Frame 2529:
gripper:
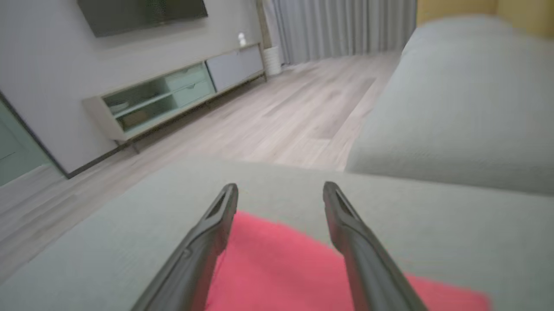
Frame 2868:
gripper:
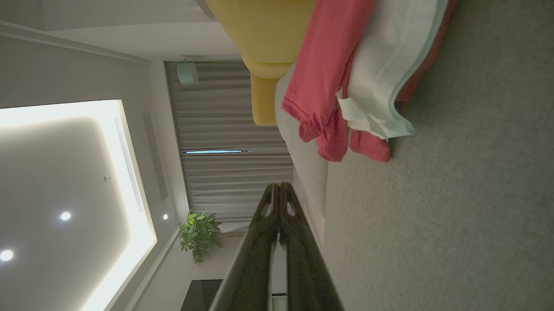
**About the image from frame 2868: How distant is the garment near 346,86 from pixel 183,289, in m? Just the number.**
3.45

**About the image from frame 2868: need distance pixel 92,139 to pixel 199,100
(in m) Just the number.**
1.72

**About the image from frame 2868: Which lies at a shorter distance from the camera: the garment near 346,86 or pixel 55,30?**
garment near 346,86

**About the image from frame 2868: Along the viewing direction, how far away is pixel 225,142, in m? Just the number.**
3.81

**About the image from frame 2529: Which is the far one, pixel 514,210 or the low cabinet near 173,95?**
low cabinet near 173,95

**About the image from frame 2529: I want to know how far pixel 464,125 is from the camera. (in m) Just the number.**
0.39

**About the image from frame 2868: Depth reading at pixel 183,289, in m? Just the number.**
2.88

